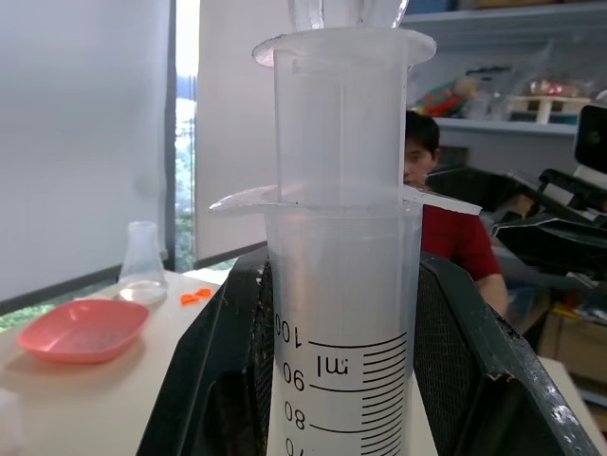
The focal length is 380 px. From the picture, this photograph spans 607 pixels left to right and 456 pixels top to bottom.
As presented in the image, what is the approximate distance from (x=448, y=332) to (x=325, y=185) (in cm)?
3.7

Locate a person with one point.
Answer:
(446, 242)

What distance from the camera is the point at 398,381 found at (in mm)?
82

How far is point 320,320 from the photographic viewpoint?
8.0 cm

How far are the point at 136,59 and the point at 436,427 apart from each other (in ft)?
3.130

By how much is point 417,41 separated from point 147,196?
37.45 inches

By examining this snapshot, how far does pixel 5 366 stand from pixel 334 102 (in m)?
0.578

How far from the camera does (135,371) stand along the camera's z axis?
1.565 ft

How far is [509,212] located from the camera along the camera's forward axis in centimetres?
24.7

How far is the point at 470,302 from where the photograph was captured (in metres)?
0.070

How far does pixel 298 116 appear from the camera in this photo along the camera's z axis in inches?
3.07

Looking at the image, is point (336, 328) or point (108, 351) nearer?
point (336, 328)

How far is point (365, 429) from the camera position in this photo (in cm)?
8.2

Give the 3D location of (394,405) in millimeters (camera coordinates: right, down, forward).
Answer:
(20, 39, 83)

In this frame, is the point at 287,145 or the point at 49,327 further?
the point at 49,327

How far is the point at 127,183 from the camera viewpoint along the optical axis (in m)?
0.869

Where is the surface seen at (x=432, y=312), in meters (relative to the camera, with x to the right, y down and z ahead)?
(0.026, 0.017, 0.077)

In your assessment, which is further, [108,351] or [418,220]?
[108,351]
